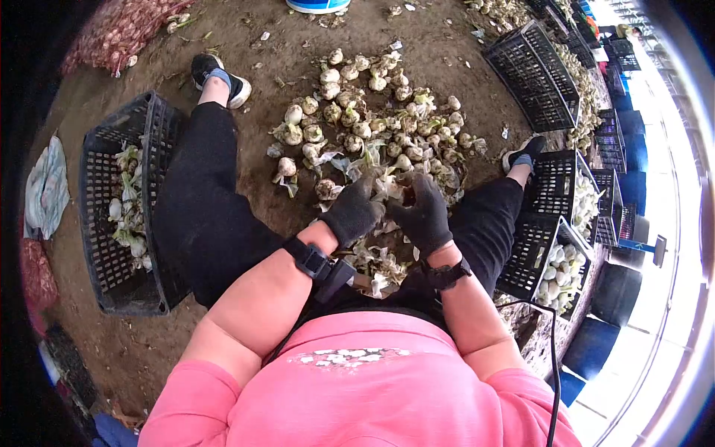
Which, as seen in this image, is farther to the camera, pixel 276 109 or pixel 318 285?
pixel 276 109

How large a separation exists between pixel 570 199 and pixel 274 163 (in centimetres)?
91.5

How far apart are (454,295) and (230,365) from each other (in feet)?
1.034

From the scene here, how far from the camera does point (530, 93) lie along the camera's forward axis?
602mm

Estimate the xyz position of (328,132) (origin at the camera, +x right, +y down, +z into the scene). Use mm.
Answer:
(-101, -250, 540)

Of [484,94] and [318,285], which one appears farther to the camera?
[484,94]

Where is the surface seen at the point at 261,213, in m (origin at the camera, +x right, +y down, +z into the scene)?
(-0.262, -0.043, 0.518)

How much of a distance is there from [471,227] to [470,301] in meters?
0.256

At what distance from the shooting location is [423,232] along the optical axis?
33.8 centimetres

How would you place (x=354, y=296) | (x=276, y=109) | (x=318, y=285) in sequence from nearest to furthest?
(x=318, y=285), (x=354, y=296), (x=276, y=109)

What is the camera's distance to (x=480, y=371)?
226mm

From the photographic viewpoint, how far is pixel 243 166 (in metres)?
0.491

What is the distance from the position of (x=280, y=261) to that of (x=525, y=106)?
1005 millimetres

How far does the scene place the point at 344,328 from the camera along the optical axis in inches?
10.65

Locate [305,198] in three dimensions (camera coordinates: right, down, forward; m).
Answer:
(-0.154, -0.081, 0.549)

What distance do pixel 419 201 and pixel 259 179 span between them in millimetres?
391

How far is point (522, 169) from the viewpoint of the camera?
613 millimetres

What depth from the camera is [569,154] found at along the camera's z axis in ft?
1.899

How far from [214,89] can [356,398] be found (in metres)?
0.583

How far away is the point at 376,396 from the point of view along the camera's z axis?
0.472ft

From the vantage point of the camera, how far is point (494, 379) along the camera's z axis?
0.596ft

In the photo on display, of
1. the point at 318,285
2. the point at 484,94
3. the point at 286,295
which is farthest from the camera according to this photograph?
the point at 484,94
